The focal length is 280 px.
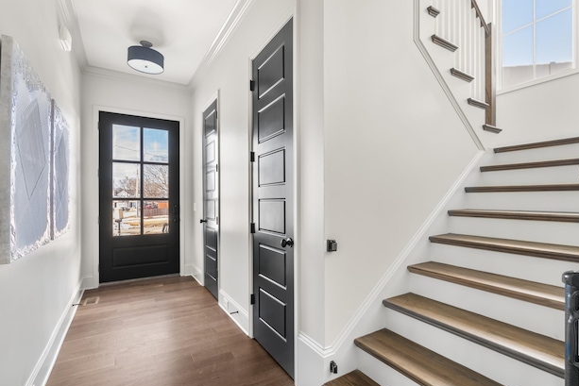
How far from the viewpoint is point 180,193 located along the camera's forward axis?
4318 mm

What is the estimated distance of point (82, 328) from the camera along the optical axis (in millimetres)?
2597

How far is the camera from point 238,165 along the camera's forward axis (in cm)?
269

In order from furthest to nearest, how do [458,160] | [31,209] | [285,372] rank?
[458,160] → [285,372] → [31,209]

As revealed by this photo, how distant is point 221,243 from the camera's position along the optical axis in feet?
10.3

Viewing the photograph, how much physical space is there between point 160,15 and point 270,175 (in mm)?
1982

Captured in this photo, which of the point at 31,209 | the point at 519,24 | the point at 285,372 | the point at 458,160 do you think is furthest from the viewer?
the point at 519,24

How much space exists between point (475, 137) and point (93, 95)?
4.58m

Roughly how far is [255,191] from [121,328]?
1.82 metres

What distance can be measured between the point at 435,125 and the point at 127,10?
2945mm

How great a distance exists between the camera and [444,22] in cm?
234

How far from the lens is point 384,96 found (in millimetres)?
1866

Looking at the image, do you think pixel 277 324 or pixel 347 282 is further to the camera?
pixel 277 324

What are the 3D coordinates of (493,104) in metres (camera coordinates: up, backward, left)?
(0.84, -2.66, -1.93)

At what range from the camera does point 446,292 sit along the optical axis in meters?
1.74

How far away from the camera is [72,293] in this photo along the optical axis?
294 centimetres

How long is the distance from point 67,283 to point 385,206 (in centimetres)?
303

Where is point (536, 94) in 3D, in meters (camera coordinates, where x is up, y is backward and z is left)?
(1.05, -3.00, -2.63)

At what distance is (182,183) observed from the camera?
14.2ft

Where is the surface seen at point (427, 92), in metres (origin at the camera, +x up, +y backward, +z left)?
(0.76, -2.13, -1.05)

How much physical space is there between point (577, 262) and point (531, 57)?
283 centimetres

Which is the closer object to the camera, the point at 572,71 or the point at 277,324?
the point at 277,324

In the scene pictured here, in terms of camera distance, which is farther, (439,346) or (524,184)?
(524,184)
